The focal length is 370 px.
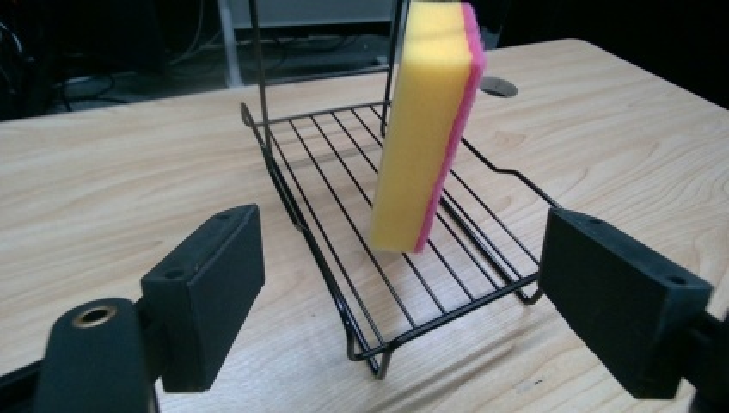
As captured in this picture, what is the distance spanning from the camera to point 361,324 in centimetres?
21.3

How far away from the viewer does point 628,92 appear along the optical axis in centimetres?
46.0

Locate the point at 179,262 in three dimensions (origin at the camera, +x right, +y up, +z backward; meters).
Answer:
(-0.034, -0.010, -0.068)

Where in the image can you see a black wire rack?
(344, 162)

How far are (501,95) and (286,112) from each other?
24.2cm

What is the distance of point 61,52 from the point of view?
1486mm

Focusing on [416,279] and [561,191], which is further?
[561,191]

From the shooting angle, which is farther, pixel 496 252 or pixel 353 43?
pixel 353 43

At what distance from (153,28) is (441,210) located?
134.2 cm

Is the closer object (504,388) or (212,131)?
(504,388)

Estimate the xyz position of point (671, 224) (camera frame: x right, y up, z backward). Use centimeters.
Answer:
(24.6, -1.4, -29.6)

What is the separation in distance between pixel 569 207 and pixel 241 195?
257mm

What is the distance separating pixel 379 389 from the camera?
189 millimetres

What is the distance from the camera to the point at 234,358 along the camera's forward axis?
193 mm

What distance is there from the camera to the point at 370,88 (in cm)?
40.3

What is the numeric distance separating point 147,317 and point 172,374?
1.2 centimetres

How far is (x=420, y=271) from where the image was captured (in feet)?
0.801

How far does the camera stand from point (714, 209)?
1.034 ft
